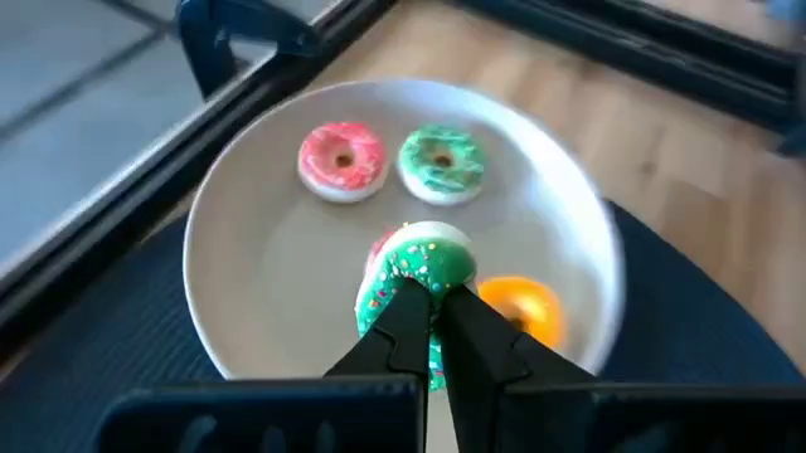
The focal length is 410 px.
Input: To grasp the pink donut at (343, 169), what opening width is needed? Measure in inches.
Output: 1.9
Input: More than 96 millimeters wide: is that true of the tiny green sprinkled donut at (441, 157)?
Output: No.
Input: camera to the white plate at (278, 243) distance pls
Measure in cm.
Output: 20.7
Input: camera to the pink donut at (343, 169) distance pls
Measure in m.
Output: 0.221
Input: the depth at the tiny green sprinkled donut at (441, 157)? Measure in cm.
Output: 22.8
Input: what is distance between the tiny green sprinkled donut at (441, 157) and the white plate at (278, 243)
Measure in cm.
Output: 9.9
